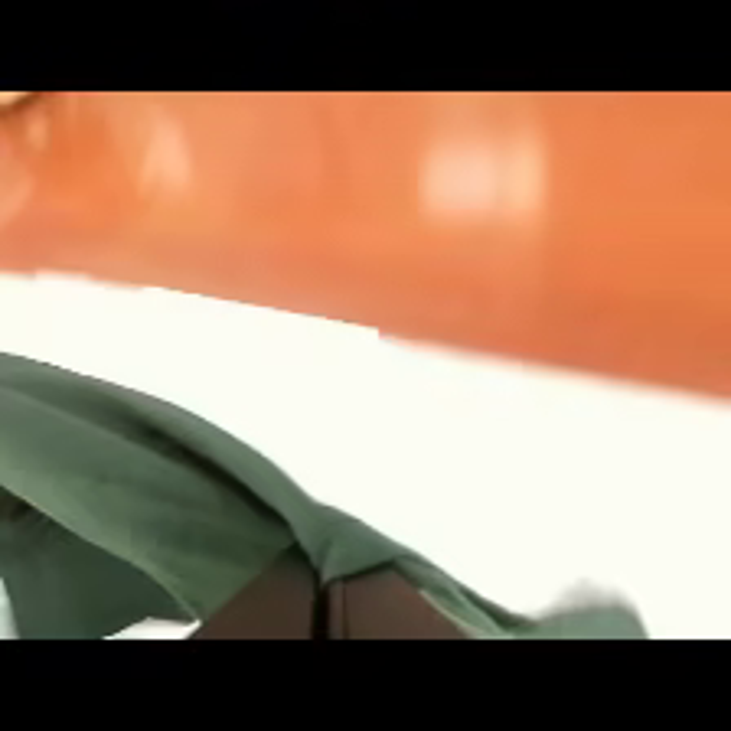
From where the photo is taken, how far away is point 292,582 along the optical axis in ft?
0.518
